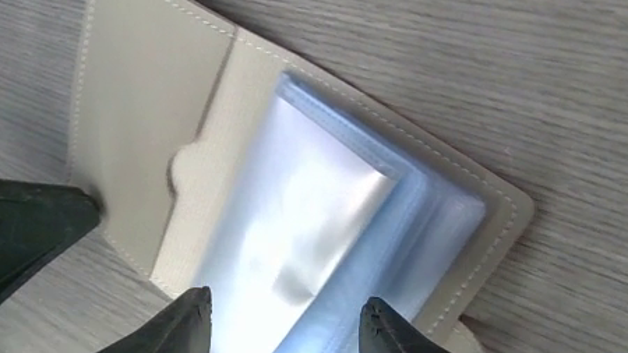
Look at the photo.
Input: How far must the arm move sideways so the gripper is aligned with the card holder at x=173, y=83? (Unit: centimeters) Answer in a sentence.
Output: Laterally, the card holder at x=173, y=83 lies away from the gripper tips by 3.8 centimeters left.
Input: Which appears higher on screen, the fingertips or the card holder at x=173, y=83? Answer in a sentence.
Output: In the image, the card holder at x=173, y=83 appears higher than the fingertips.
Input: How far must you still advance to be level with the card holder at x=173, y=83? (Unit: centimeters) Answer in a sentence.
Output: Counting only the direction the gripper points, the card holder at x=173, y=83 is ahead of the jaw tips by 7.8 centimeters.
